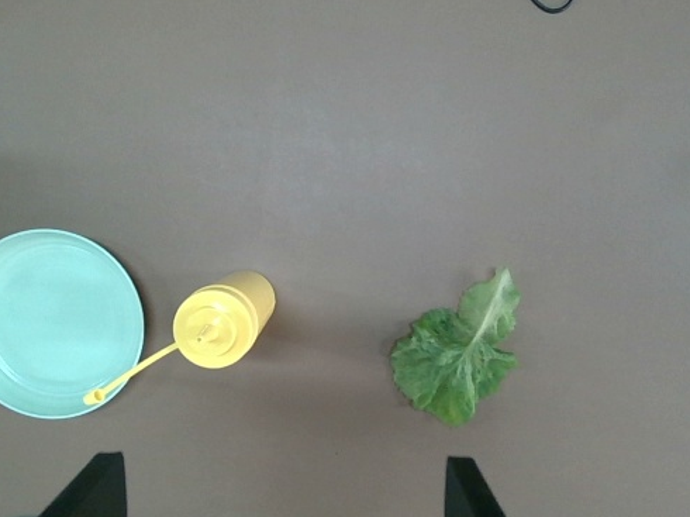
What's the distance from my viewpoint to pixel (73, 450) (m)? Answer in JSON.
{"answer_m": 0.583}
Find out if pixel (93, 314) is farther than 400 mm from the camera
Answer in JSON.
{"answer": true}
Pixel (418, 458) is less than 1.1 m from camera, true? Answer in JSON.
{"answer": true}
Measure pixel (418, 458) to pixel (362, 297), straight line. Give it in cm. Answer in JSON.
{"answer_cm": 18.8}
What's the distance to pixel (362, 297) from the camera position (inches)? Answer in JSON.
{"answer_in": 22.8}
